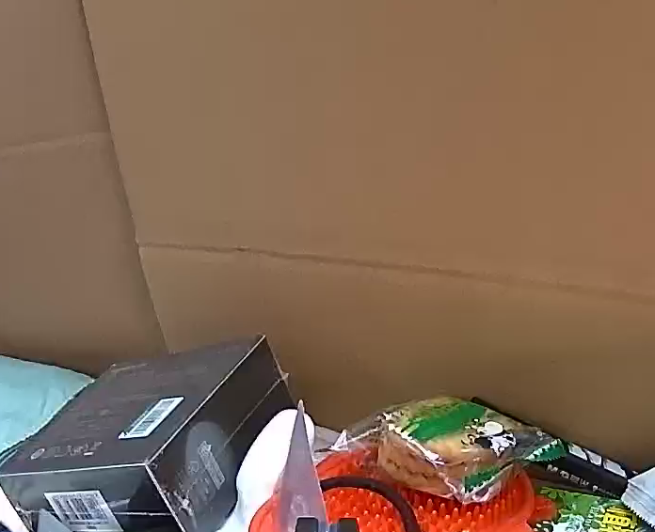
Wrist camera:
Q1. Tell me the distance from the viewpoint to the spot at 204,80.
A. 655 mm
B. 146 mm
C. 309 mm
A1. C

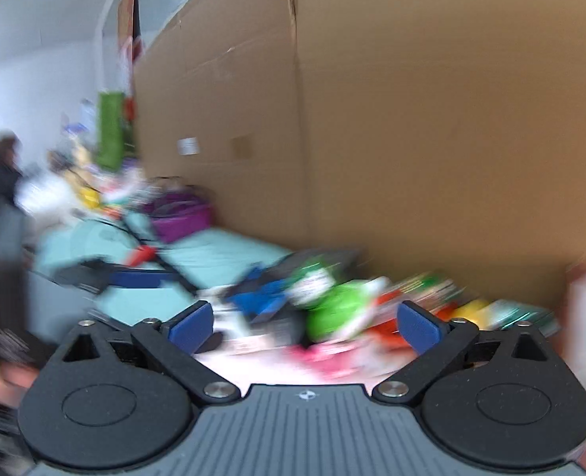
Q2. Tell me the distance from the viewpoint to the spot at 421,294.
A. 472 mm
B. 275 mm
C. 161 mm
D. 810 mm
A2. B

